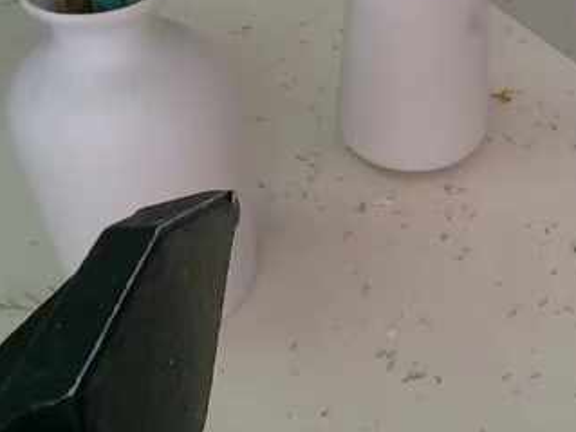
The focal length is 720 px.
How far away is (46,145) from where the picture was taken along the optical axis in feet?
0.79

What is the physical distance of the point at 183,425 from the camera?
0.08 meters

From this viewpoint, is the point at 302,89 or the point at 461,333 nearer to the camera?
the point at 461,333

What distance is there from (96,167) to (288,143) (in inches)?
6.40

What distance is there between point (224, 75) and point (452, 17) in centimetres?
11.5

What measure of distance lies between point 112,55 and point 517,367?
194 millimetres

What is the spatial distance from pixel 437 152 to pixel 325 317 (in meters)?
0.10

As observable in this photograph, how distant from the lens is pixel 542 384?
0.924 ft

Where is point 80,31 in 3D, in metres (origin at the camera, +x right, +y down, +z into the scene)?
(-0.063, -0.057, 0.226)

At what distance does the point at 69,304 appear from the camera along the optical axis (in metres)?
0.07

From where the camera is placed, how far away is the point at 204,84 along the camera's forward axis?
0.806 ft

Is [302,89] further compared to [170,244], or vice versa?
[302,89]

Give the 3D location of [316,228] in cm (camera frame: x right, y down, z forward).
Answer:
(1.5, 0.6, 34.8)

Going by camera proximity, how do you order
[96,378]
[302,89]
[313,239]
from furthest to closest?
[302,89], [313,239], [96,378]

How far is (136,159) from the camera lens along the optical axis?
24.2 cm

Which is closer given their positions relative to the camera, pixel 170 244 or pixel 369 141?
pixel 170 244

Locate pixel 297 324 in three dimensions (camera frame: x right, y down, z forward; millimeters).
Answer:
(5, 45, 310)

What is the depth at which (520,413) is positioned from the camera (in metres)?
0.27

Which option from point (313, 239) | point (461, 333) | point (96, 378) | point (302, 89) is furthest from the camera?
point (302, 89)

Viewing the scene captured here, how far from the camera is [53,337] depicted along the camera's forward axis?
69 mm

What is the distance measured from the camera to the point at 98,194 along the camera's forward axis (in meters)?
0.25

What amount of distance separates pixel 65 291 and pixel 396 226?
0.28m

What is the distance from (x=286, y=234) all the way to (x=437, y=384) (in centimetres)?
10.4
